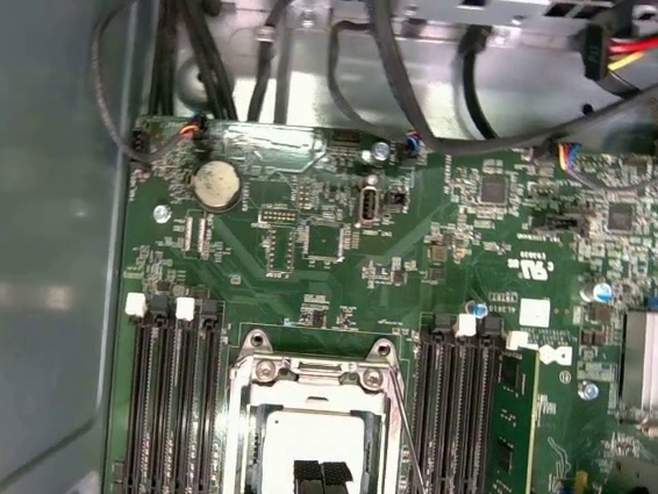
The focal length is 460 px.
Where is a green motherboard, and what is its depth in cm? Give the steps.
Position in the image: (499, 273)
Opposite edges: (117, 339), (624, 340)
Size in pixels = √((624 - 117)² + (340 - 339)²) = 507 px
Real size ≈ 22.6 cm
Distance from the camera = focal length · real size / size in pixels = 460 · 22.6 / 507 = 20.5 cm
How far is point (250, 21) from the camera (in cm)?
22.2
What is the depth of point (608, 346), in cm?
20.3
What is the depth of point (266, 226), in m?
0.204
